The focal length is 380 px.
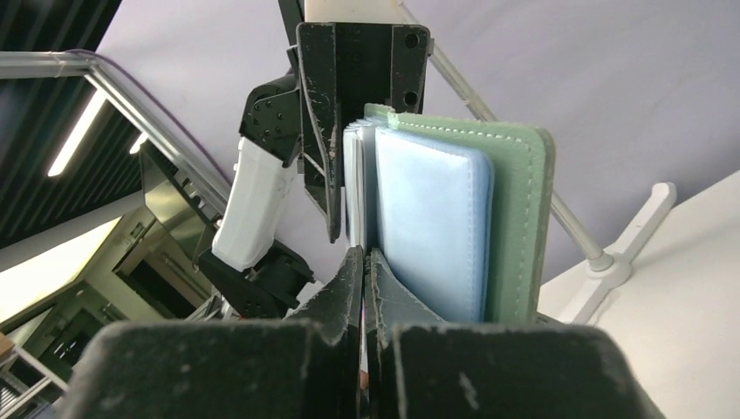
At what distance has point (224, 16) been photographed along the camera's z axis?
2.205 ft

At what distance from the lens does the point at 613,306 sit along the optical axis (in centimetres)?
53.7

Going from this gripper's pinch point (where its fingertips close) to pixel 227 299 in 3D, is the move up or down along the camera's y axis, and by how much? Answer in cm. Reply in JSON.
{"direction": "down", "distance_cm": 9.5}

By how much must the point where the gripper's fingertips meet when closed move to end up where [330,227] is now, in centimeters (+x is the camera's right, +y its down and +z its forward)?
(-1.8, -0.8, 4.2)

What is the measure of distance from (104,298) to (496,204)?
601.1cm

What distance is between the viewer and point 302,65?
0.210 m

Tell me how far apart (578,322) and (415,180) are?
551 mm

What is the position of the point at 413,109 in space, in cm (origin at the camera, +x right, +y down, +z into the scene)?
(2.5, -5.7, 21.2)

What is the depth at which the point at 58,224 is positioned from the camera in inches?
151.40

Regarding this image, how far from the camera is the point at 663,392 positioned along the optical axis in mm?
403

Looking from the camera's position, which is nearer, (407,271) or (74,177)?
(407,271)

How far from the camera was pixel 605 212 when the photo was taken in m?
0.662

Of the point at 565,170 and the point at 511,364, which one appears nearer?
the point at 511,364

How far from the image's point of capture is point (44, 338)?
14.890 feet

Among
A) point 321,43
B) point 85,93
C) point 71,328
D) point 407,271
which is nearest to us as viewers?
point 407,271

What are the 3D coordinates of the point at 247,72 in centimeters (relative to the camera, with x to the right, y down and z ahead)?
(-22.6, -25.8, 70.4)

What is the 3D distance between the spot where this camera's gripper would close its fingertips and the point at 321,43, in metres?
0.126

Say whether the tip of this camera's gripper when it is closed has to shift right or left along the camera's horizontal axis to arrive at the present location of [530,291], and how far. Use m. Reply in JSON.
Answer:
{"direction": "right", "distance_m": 0.042}

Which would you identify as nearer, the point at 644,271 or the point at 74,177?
the point at 644,271

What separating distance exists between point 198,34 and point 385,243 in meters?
0.727

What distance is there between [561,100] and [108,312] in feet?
19.009

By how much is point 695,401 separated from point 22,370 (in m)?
3.963

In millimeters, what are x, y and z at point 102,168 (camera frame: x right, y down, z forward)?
(-2641, -426, 3718)

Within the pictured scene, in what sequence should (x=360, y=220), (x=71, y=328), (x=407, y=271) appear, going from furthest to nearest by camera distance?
(x=71, y=328), (x=360, y=220), (x=407, y=271)

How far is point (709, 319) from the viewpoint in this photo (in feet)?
1.400

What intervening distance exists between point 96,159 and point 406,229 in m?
4.284

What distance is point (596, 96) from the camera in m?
0.598
